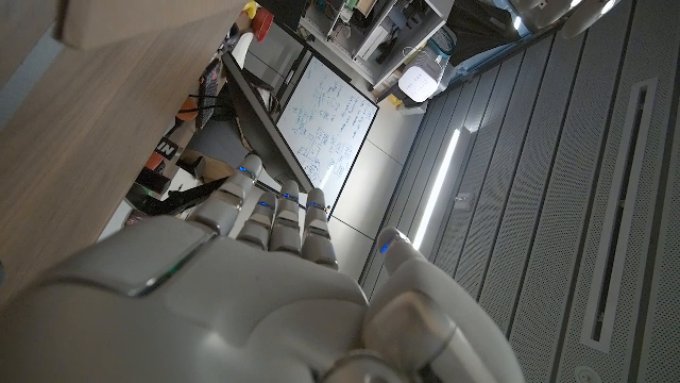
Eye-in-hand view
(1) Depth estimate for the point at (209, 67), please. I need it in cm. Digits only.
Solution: 87.5
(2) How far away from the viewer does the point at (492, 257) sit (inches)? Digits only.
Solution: 57.5
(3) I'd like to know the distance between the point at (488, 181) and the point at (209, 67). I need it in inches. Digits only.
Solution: 71.7
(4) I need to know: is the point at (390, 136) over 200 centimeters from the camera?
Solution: Yes.
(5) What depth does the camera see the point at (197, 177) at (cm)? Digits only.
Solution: 139.1
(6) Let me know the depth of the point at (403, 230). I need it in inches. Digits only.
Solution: 91.1
